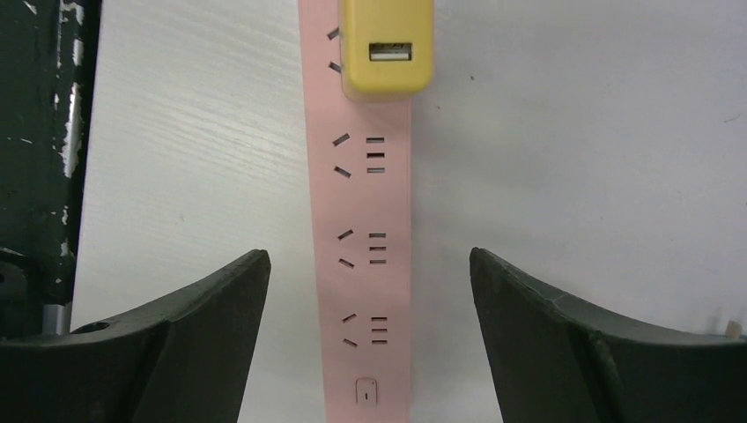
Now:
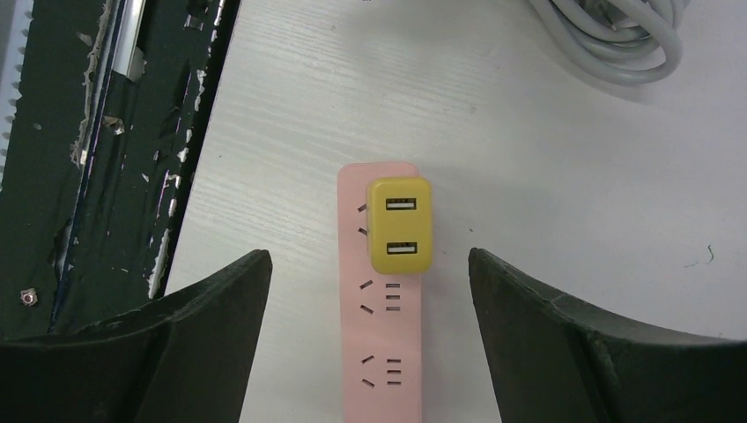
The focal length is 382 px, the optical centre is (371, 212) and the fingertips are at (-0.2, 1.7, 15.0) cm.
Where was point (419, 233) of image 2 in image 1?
[416, 29]
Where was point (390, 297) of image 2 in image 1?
[372, 155]
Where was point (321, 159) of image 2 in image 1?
out of view
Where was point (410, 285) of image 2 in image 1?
[396, 138]
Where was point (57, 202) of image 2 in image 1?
out of view
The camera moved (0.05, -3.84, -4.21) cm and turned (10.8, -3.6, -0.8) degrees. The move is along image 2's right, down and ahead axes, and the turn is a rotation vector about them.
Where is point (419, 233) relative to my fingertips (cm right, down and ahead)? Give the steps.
Match in image 1: (416, 29)
Lens distortion: small
With the camera's turn undone = (416, 29) rotated by (-10.8, 3.6, 0.8) degrees = (439, 111)
Shift in y = 111 - 233 = -122 px
Pixels from centre = 111 - 212 = -101 px
Depth = (focal length × move down - pixels from centre × move ahead) / shift = (382 × (-3.84) - (-101) × (-4.21)) / (-122) = (-1466.88 - 425.21) / (-122) = -1892.09 / (-122) = 15.5 cm
Right of the camera = (x - centre x) × depth / focal length = (419 - 371) × 15.5 / 382 = 1.9 cm
Down from the camera = (y - centre y) × depth / focal length = (233 - 212) × 15.5 / 382 = 0.9 cm
Offset = (right, down, depth) - fingertips = (1.9, 0.9, 15.5) - (-0.2, 1.7, 15.0) = (2.1, -0.8, 0.5) cm
Between the fingers? maybe
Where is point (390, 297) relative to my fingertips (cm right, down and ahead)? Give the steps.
Match in image 1: (372, 155)
Lens distortion: small
With the camera's turn undone = (372, 155) rotated by (-10.8, 3.6, 0.8) degrees = (396, 228)
Shift in y = 228 - 297 = -69 px
Pixels from centre = 228 - 212 = 16 px
Depth = (focal length × move down - pixels from centre × move ahead) / shift = (382 × (-3.84) - 16 × (-4.21)) / (-69) = (-1466.88 - (-67.36)) / (-69) = -1399.52 / (-69) = 20.3 cm
Right of the camera = (x - centre x) × depth / focal length = (390 - 371) × 20.3 / 382 = 1.0 cm
Down from the camera = (y - centre y) × depth / focal length = (297 - 212) × 20.3 / 382 = 4.5 cm
Offset = (right, down, depth) - fingertips = (1.0, 4.5, 20.3) - (-0.2, 1.7, 15.0) = (1.2, 2.8, 5.3) cm
Between the fingers? no
